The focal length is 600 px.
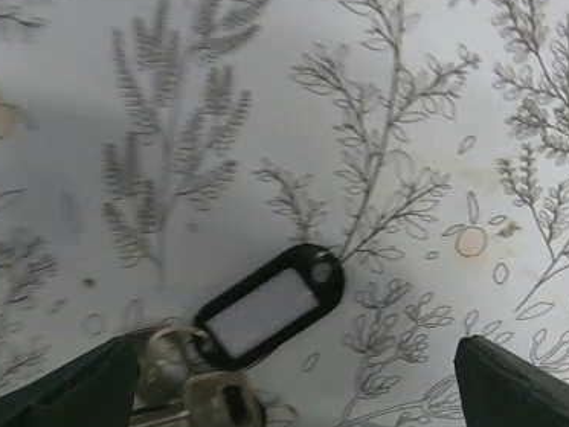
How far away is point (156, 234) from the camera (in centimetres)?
16.6

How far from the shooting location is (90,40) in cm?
15.5

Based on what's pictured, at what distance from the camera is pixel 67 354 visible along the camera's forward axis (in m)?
0.173

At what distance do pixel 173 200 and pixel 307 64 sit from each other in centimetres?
5.0

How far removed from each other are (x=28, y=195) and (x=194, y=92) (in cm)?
5.3

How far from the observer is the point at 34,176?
0.162m

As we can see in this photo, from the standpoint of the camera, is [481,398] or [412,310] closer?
[481,398]

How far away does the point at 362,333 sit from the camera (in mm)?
175

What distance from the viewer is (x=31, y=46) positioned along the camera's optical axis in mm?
155

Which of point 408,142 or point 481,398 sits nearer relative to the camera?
point 481,398

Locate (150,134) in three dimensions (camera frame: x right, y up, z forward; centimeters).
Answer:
(-3.5, 2.0, 16.0)

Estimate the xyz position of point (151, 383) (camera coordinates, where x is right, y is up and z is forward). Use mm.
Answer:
(-39, -51, 174)

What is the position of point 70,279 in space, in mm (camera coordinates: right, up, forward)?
(-60, -19, 168)

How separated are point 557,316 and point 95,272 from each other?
137 mm

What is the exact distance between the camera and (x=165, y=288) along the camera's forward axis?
17.0 centimetres

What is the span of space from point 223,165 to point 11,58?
0.192ft

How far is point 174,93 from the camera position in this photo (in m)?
0.158

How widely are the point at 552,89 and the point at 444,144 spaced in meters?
0.032

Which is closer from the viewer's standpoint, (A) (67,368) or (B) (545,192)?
(A) (67,368)

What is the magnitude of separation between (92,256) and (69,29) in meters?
0.059

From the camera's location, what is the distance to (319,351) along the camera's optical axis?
6.91 inches
